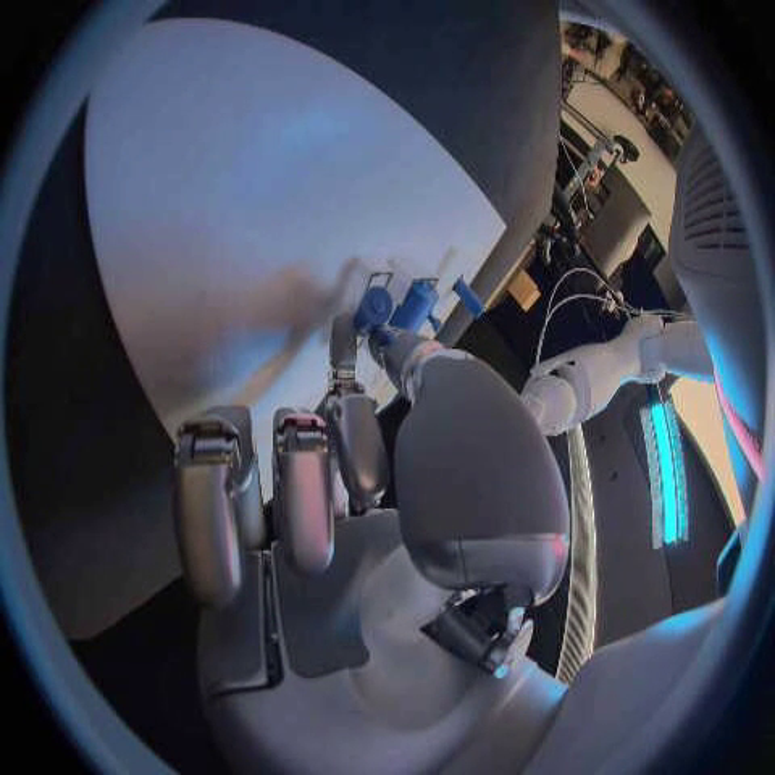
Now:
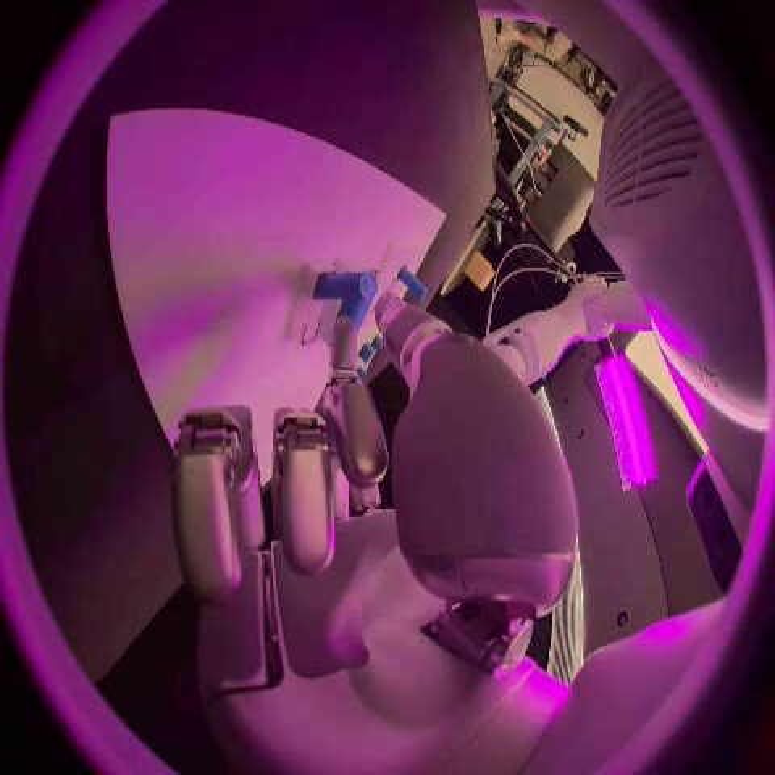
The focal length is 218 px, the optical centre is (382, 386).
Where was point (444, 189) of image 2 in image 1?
[509, 197]
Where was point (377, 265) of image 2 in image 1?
[434, 272]
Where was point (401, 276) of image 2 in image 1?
[457, 288]
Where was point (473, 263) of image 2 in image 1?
[518, 281]
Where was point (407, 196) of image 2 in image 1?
[475, 197]
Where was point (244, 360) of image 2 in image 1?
[272, 366]
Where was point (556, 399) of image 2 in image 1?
[592, 435]
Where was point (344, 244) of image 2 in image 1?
[403, 242]
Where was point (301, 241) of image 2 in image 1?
[353, 228]
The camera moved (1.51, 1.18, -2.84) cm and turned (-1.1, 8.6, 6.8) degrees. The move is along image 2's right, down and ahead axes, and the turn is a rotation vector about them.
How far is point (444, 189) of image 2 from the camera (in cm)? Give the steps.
Match in image 1: (509, 197)
Lens distortion: too large to triangulate
Depth ≈ 24.3 cm
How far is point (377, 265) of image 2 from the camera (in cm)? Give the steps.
Match in image 1: (434, 272)
Lens distortion: too large to triangulate
Depth ≈ 22.3 cm
